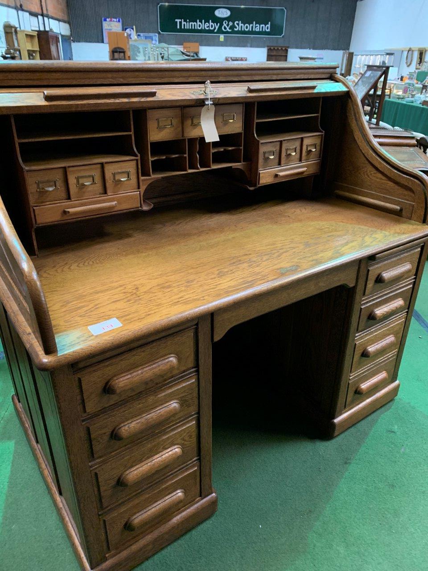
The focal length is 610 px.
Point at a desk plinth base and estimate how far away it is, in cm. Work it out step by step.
Location: (363, 409)
Edges: (328, 432), (399, 385)
Size in pixels = √((399 - 328)² + (432 - 385)²) = 85 px
Actual size ≈ 32.6 cm
Distance from the camera = focal length · actual size / size in pixels = 610 · 32.6 / 85 = 234.0 cm
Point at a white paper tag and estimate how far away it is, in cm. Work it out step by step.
Location: (209, 124)
Edges: (206, 105), (211, 141)
Size in pixels = √((211 - 206)² + (141 - 105)²) = 36 px
Actual size ≈ 11.4 cm
Distance from the camera = focal length · actual size / size in pixels = 610 · 11.4 / 36 = 193.2 cm
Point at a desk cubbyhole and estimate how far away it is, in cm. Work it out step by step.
Location: (72, 126)
Edges: (16, 129), (130, 122)
Size in pixels = √((130 - 16)² + (129 - 122)²) = 114 px
Actual size ≈ 35.0 cm
Distance from the camera = focal length · actual size / size in pixels = 610 · 35.0 / 114 = 187.3 cm
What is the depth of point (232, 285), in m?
1.683
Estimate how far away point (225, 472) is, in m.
2.119
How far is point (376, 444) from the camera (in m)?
2.245
